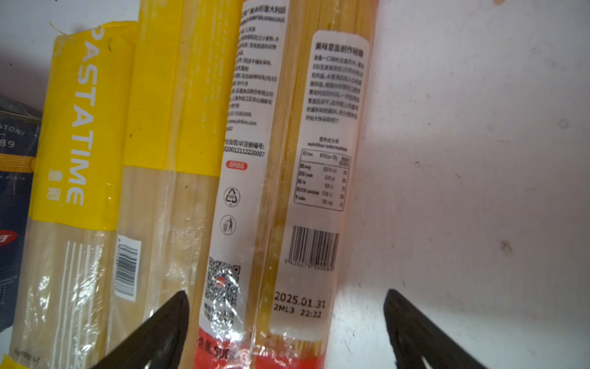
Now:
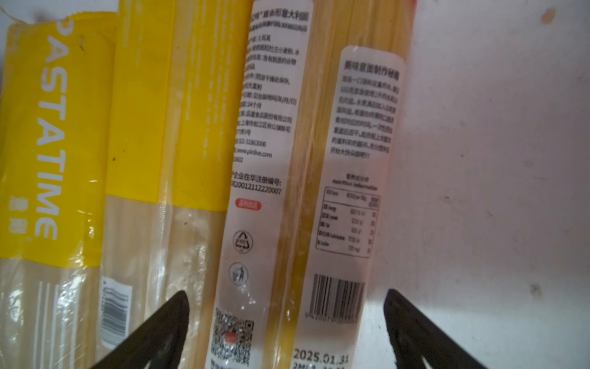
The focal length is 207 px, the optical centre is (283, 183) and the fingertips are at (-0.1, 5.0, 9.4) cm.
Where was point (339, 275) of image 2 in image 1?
[315, 226]
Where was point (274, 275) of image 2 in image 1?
[258, 226]
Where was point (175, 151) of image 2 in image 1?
[179, 126]
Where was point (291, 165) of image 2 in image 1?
[272, 131]
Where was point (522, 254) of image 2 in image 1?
[490, 213]
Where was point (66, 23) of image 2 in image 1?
[98, 30]
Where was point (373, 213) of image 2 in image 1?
[344, 171]
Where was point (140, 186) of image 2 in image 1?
[150, 156]
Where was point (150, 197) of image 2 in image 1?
[158, 165]
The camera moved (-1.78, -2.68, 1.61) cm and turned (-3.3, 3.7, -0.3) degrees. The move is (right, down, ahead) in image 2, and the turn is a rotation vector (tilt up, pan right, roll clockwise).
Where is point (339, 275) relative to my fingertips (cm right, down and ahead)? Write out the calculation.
Same point in image 1: (315, 226)
Lens distortion: small
Corrected for the turn = (315, 226) rotated by (3.3, -3.7, 0.3) degrees = (301, 214)
Disparity in y = 214 - 275 = -61 px
Pixels from centre = 214 - 183 = 31 px
Depth = (focal length * move down - pixels from centre * move ahead) / disparity = (207 * (-2.68) - 31 * 1.61) / (-61) = (-554.76 - 49.91) / (-61) = -604.67 / (-61) = 9.9 cm
Right of the camera ≈ 2.7 cm
Down from the camera ≈ 4.1 cm
From the fingertips = (right, down, depth) - fingertips = (2.7, 4.1, 9.9) - (-0.1, 5.0, 9.4) = (2.8, -0.9, 0.5) cm
If I closed now, would that point be between the fingertips? maybe
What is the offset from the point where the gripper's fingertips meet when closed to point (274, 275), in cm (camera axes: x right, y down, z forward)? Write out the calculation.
Same point in image 1: (258, 226)
Lens distortion: small
Corrected for the turn = (258, 226) rotated by (3.3, -3.7, 0.3) degrees = (244, 214)
Disparity in y = 214 - 275 = -61 px
Pixels from centre = 214 - 183 = 31 px
Depth = (focal length * move down - pixels from centre * move ahead) / disparity = (207 * (-2.68) - 31 * 1.61) / (-61) = (-554.76 - 49.91) / (-61) = -604.67 / (-61) = 9.9 cm
Right of the camera ≈ -0.4 cm
Down from the camera ≈ 4.2 cm
From the fingertips = (right, down, depth) - fingertips = (-0.4, 4.2, 9.9) - (-0.1, 5.0, 9.4) = (-0.3, -0.8, 0.5) cm
If I closed now, would that point be between the fingertips? maybe
